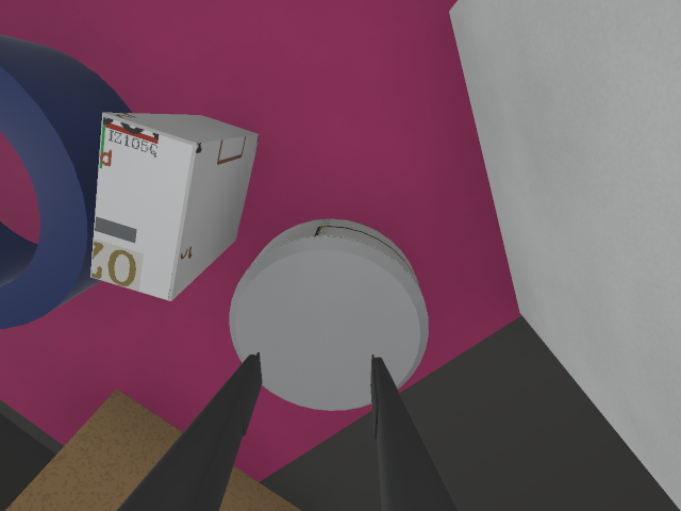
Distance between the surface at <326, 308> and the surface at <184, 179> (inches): 2.9
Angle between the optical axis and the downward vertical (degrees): 21
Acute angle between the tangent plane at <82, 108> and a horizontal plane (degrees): 90
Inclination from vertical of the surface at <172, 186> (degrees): 90
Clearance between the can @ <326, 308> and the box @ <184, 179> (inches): 0.5
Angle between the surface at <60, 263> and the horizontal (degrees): 0
